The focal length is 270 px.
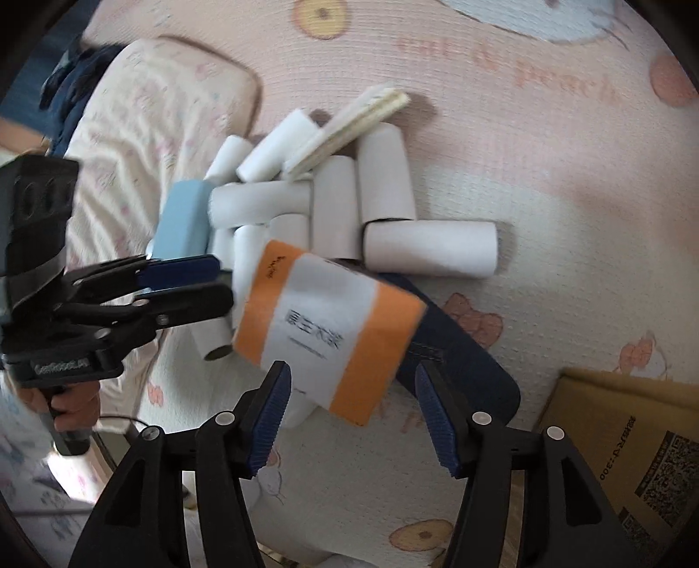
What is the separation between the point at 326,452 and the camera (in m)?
0.203

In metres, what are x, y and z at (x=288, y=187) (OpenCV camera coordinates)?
(-0.053, -0.089, 0.213)

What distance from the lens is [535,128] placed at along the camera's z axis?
17.1cm

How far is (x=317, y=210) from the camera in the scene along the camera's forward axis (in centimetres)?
20.1

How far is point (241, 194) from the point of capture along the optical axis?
0.215 metres

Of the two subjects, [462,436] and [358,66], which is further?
[358,66]

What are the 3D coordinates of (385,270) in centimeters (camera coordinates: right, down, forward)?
(2.5, -1.6, 19.5)

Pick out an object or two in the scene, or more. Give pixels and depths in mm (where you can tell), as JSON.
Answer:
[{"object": "cardboard box", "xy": [625, 459]}, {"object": "orange-and-white tissue pack", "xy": [328, 332]}, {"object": "notepad", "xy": [350, 127], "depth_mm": 189}, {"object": "cream pillow", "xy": [144, 114]}, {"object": "light blue box", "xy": [184, 219], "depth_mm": 227}]

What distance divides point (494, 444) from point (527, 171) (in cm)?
22.2

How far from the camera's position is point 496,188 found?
188 mm

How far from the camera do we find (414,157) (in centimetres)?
21.1

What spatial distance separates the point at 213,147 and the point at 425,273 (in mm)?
285

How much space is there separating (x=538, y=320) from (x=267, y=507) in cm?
31.7

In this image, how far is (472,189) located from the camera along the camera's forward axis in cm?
19.5

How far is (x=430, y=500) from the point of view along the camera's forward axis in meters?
0.168

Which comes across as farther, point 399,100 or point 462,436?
point 399,100

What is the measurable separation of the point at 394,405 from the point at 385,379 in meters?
0.074
